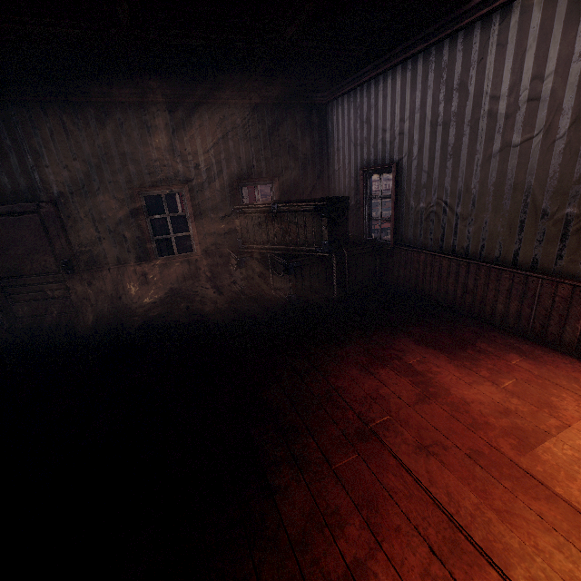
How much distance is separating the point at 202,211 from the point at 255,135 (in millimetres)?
2020

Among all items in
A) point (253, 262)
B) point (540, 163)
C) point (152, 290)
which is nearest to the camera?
point (540, 163)

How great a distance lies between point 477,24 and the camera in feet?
11.6

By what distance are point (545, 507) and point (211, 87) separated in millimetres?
7138

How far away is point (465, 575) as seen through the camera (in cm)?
161

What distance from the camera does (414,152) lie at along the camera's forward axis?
15.6ft

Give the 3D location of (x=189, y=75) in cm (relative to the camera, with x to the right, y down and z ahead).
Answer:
(-170, -360, 487)

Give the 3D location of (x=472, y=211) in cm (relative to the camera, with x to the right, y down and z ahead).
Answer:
(255, -110, 407)

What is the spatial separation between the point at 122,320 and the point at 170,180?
2951 mm

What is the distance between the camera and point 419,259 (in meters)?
5.08

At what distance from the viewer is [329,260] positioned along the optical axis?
5.32m

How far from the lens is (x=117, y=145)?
17.9ft

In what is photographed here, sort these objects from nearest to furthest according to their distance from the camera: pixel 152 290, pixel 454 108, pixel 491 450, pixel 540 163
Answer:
pixel 491 450 → pixel 540 163 → pixel 454 108 → pixel 152 290

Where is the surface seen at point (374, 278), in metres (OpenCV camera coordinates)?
(1.69, -0.25, 5.85)

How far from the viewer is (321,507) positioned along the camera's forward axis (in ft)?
6.60

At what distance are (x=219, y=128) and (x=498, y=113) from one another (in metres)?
4.88

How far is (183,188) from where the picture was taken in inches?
238

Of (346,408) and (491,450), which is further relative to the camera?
(346,408)

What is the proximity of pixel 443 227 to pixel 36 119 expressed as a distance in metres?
6.98

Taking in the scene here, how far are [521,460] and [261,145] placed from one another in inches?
261

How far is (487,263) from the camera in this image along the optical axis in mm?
4004

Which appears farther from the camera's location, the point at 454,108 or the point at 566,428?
the point at 454,108

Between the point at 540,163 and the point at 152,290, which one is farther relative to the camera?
the point at 152,290
